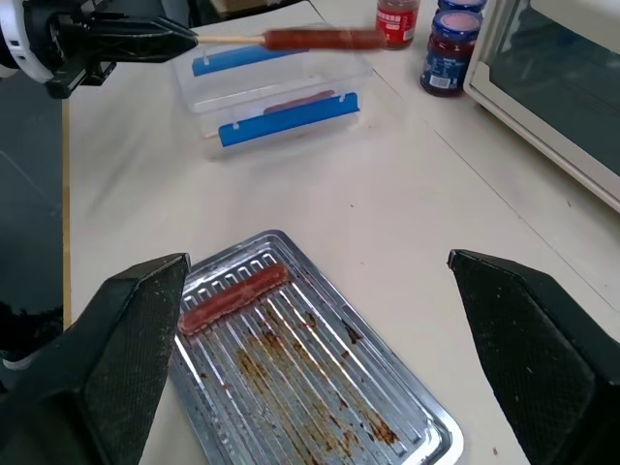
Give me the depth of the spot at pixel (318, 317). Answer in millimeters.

295 millimeters from the camera.

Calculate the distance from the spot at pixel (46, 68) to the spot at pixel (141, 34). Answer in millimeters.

I'd say 69 millimeters.

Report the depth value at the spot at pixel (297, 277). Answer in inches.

It's about 12 inches away.

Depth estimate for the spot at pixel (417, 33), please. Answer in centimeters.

About 57 centimeters.

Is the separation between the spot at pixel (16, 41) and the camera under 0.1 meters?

no

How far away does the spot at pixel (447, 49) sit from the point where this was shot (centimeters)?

Looks like 44 centimeters.

